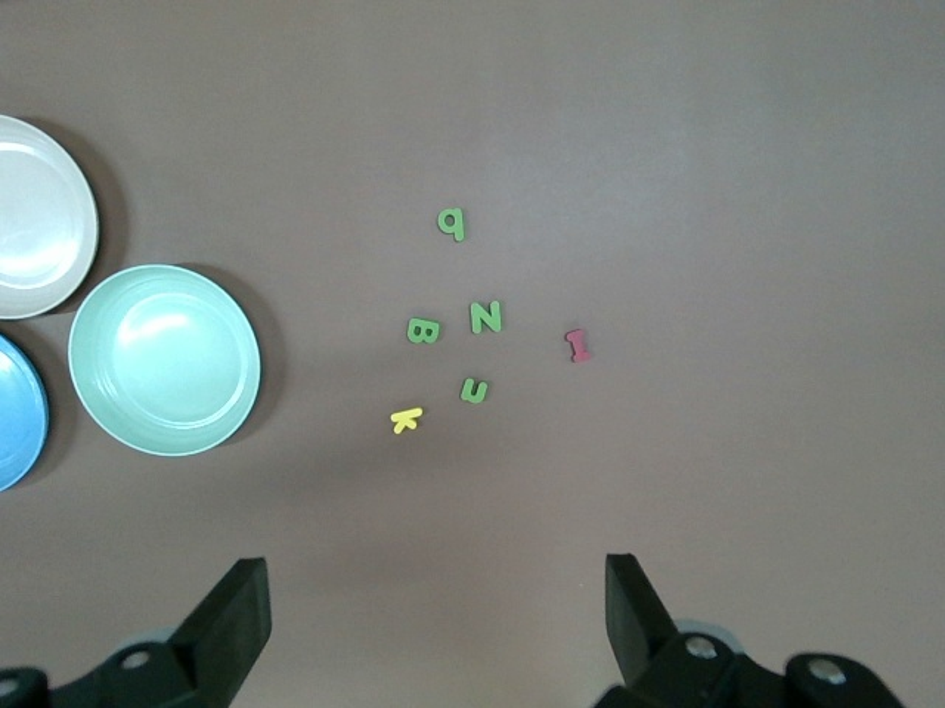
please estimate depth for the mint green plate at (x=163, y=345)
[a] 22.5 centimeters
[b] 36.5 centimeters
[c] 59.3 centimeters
c
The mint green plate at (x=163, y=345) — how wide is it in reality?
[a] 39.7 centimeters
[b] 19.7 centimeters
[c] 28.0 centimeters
b
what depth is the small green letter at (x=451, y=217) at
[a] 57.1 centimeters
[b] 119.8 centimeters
a
